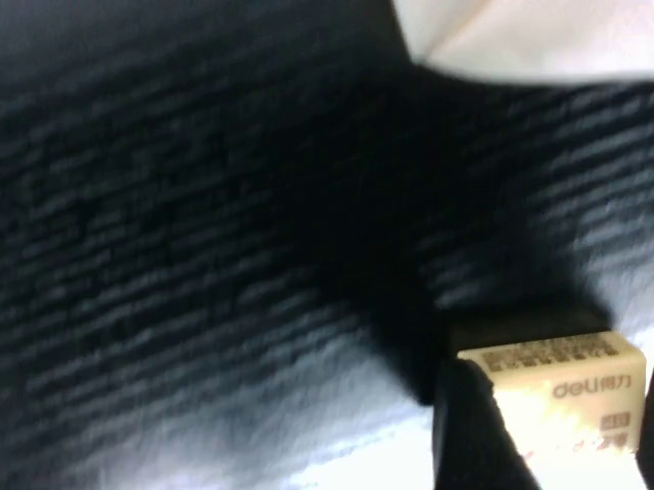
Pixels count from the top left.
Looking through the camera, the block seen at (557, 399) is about 11.0 cm away.
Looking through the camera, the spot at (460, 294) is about 12.4 cm away.
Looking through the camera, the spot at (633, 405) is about 11.2 cm away.
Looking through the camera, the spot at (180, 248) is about 12.0 cm away.
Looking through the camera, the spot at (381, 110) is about 11.5 cm away.
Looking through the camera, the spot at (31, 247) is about 11.9 cm away.
